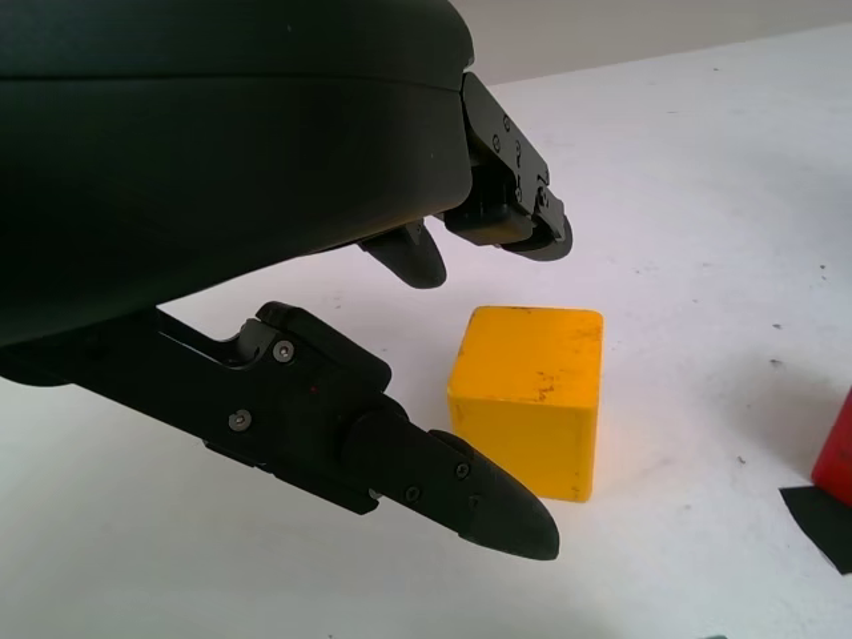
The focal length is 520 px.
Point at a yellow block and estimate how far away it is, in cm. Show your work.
Location: (525, 382)
Edges: (448, 395), (597, 407)
Size in pixels = √((597 - 448)² + (407 - 395)²) = 149 px
Physical size ≈ 4.4 cm
Depth = focal length × physical size / size in pixels = 520 × 4.4 / 149 = 15.4 cm
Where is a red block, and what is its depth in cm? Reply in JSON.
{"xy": [830, 459], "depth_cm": 15.9}
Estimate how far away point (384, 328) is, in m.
0.268
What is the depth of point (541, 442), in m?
0.164
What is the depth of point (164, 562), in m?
0.189
